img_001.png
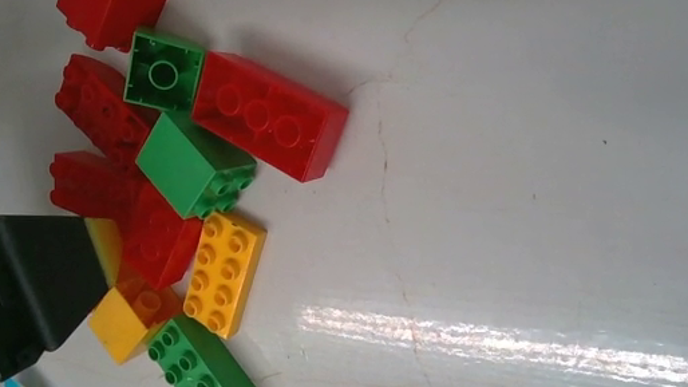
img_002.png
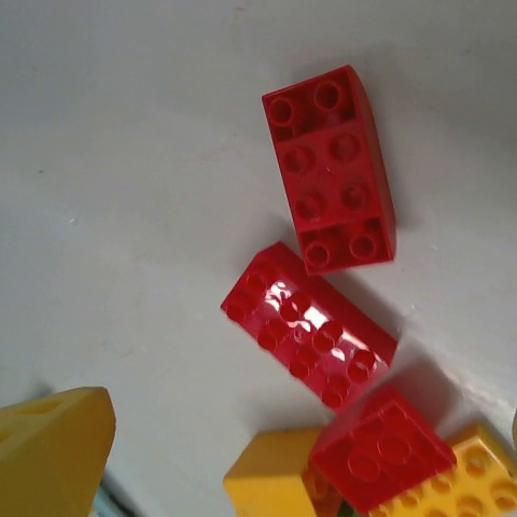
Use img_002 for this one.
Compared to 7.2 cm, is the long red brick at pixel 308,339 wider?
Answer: nope
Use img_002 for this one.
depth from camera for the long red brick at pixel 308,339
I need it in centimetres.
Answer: approx. 15.7 cm
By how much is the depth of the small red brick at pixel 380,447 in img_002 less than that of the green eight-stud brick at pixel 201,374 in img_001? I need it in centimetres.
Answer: 12.1 cm
